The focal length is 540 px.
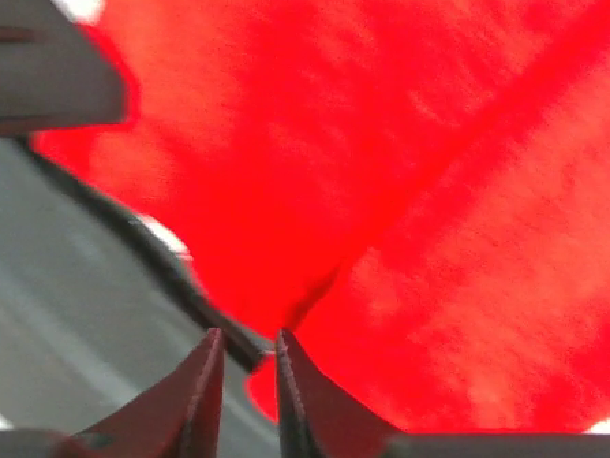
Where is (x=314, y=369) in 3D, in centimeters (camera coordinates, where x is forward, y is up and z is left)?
(11.1, -2.9, -0.2)

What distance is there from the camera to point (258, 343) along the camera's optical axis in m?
0.192

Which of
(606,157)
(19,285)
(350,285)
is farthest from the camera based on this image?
(19,285)

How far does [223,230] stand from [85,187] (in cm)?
6.3

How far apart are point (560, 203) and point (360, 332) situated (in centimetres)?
6.3

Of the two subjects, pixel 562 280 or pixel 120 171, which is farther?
pixel 120 171

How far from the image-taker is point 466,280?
151mm

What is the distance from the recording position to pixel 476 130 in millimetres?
143

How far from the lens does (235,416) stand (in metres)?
0.204

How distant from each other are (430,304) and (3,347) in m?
0.187

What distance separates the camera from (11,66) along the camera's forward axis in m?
0.123

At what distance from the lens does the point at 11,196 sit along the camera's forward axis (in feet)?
0.656

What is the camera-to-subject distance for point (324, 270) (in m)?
0.162

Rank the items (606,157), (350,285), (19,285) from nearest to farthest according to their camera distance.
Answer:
(606,157) < (350,285) < (19,285)

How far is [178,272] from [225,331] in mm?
28

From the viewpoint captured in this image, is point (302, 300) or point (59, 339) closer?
point (302, 300)

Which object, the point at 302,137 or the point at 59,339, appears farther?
the point at 59,339

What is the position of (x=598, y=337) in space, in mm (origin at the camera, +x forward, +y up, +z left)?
(148, -29, -78)

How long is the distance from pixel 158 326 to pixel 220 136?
0.271ft

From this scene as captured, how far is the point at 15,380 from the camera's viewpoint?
229 millimetres

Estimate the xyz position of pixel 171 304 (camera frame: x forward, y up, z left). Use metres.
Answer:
(0.196, -0.028, 0.050)

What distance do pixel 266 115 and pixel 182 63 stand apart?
30 millimetres

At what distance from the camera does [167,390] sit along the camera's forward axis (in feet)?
0.314
